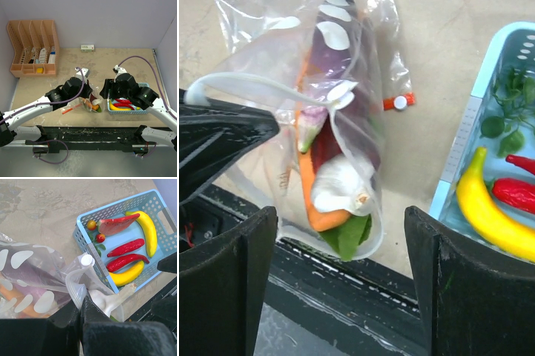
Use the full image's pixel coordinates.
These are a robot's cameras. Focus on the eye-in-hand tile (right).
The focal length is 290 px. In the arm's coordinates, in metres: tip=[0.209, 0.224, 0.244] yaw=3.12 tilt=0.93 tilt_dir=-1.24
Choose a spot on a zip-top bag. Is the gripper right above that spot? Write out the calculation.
Zip-top bag: pixel (345, 89)
Spot straight below the gripper: (421, 186)
Offset right in the image ~ -0.018 m
Offset up in the image ~ 0.077 m
Image right, in the arm's axes = (cos(yaw), sin(yaw)) = (cos(3.12), sin(3.12)) = (-1.000, 0.022)
Image up, in the arm's axes = (-sin(yaw), cos(yaw)) = (-0.022, -1.000)
Move = offset right * image right + offset up * image up = -0.018 * (-1.000, 0.022) + 0.077 * (-0.022, -1.000) = (0.016, -0.077) m
New position = tip + move = (0.209, 0.224) + (0.016, -0.077) = (0.225, 0.147) m
Length of the move = sqrt(0.016**2 + (-0.077)**2) = 0.079 m
Lined up (within 0.02 m)? 0.079 >= 0.02, so no
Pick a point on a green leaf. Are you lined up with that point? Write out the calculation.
Green leaf: pixel (349, 233)
Spot straight below the gripper: (421, 186)
Offset right in the image ~ -0.032 m
Offset up in the image ~ -0.031 m
Image right, in the arm's axes = (cos(yaw), sin(yaw)) = (cos(3.12), sin(3.12)) = (-1.000, 0.022)
Image up, in the arm's axes = (-sin(yaw), cos(yaw)) = (-0.022, -1.000)
Move = offset right * image right + offset up * image up = -0.032 * (-1.000, 0.022) + (-0.031) * (-0.022, -1.000) = (0.033, 0.030) m
New position = tip + move = (0.209, 0.224) + (0.033, 0.030) = (0.242, 0.254) m
Length of the move = sqrt(0.033**2 + 0.030**2) = 0.045 m
Lined up (within 0.02 m)? 0.045 >= 0.02, so no
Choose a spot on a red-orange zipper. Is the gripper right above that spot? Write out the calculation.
Red-orange zipper: pixel (404, 101)
Spot straight below the gripper: (421, 186)
Offset right in the image ~ -0.018 m
Offset up in the image ~ 0.104 m
Image right, in the arm's axes = (cos(yaw), sin(yaw)) = (cos(3.12), sin(3.12)) = (-1.000, 0.022)
Image up, in the arm's axes = (-sin(yaw), cos(yaw)) = (-0.022, -1.000)
Move = offset right * image right + offset up * image up = -0.018 * (-1.000, 0.022) + 0.104 * (-0.022, -1.000) = (0.016, -0.104) m
New position = tip + move = (0.209, 0.224) + (0.016, -0.104) = (0.225, 0.120) m
Length of the move = sqrt(0.016**2 + (-0.104)**2) = 0.105 m
Lined up (within 0.02 m)? 0.105 >= 0.02, so no
